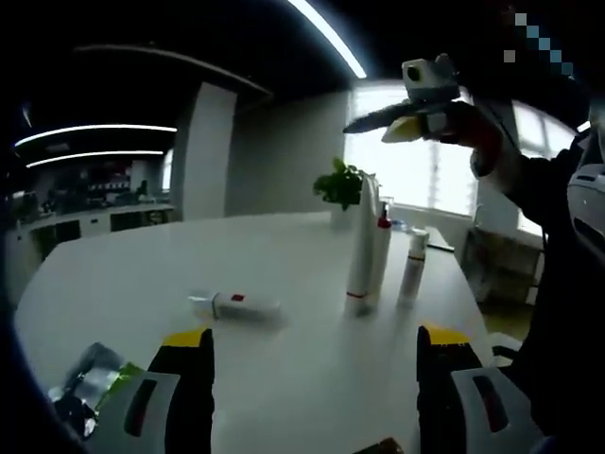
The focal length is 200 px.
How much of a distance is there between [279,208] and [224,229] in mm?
2479

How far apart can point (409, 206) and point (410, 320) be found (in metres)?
2.237

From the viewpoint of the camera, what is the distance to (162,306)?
21.1 cm

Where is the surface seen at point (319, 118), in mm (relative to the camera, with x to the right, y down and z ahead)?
(112, -1781, 2616)

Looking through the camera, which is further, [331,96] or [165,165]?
[165,165]

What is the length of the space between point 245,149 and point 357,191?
3279 mm

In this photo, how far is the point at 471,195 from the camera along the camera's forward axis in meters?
1.772

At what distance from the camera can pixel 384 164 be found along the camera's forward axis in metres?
2.278

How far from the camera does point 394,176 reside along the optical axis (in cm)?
223.6

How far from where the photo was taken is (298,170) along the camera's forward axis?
9.574 feet

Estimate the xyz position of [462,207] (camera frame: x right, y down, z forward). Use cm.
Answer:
(178.5, -36.0, 185.7)

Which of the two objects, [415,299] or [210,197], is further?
[210,197]

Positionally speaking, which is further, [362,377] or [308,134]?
[308,134]

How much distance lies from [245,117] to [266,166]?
139.6cm

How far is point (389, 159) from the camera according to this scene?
7.318 feet

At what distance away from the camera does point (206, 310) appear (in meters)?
0.225

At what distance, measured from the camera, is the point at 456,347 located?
0.069 m

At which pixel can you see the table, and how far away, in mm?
(284, 255), 507 mm
